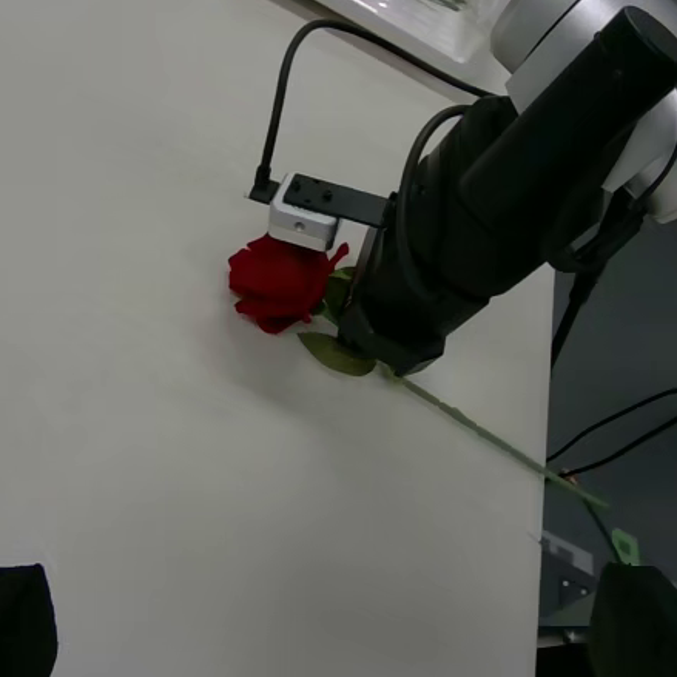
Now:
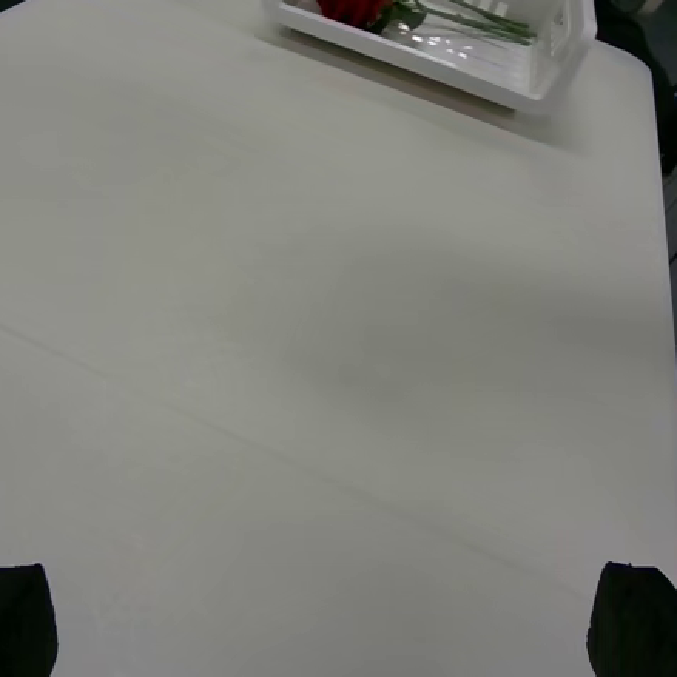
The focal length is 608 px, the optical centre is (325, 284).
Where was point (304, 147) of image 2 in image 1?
[237, 75]
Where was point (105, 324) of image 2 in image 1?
[28, 220]
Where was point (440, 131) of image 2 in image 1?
[367, 80]
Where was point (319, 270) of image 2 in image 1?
[244, 194]
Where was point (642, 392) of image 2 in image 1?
[520, 333]
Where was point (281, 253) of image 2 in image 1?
[208, 173]
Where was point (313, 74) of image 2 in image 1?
[251, 5]
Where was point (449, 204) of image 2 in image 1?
[370, 148]
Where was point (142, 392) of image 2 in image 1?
[64, 287]
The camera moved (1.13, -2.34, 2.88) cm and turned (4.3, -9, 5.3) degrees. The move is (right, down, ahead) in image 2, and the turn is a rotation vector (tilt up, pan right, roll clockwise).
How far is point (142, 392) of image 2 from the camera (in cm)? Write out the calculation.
Same point in image 1: (64, 287)
Lens distortion: small
Without the rotation = (64, 287) rotated by (-4.3, 9, -5.3) degrees = (173, 350)
Disparity in y = 350 - 392 = -42 px
Pixels from centre = 350 - 284 = 66 px
Depth = (focal length * move down - pixels from centre * move ahead) / disparity = (608 * (-2.34) - 66 * 2.88) / (-42) = (-1422.72 - 190.08) / (-42) = -1612.8 / (-42) = 38.4 cm
